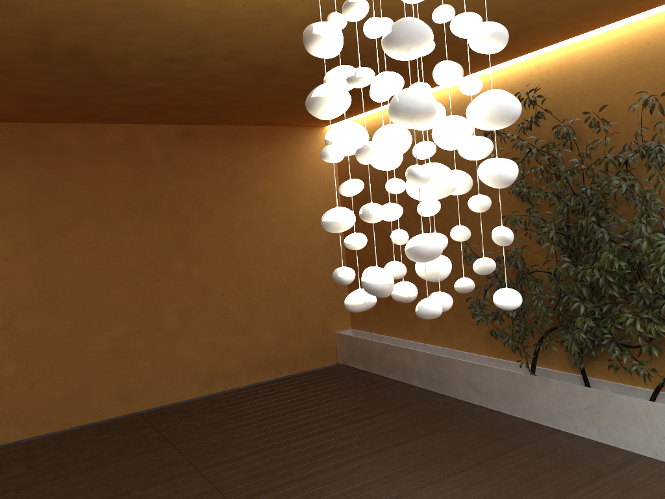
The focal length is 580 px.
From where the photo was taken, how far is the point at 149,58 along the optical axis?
386 cm

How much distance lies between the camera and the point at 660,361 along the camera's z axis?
160 inches

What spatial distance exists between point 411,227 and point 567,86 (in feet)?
7.40

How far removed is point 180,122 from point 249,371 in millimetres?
2901

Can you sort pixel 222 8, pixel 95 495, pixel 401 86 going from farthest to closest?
pixel 95 495, pixel 222 8, pixel 401 86

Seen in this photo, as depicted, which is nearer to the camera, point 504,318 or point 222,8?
point 222,8

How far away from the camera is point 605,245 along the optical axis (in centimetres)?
396

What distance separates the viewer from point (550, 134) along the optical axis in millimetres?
4644

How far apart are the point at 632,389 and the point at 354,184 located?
3322mm

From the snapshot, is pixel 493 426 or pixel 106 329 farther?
pixel 106 329

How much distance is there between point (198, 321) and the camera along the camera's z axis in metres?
6.38

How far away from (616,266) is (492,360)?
193 centimetres

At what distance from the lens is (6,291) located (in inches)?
213

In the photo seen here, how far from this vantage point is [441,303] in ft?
5.85

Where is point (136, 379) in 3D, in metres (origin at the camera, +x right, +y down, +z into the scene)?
(-2.06, 1.36, 6.03)

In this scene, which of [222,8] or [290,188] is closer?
[222,8]

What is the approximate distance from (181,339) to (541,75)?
14.5 ft

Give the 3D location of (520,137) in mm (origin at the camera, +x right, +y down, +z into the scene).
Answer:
(1598, -952, 4896)

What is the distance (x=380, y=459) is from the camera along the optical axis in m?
4.30

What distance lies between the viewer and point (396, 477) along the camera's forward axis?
3.96m

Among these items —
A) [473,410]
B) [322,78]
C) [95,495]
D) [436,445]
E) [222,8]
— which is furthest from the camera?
[473,410]

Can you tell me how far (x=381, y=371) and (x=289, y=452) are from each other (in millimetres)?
2184

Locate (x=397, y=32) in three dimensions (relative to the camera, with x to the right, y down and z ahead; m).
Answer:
(0.18, -0.58, 1.55)
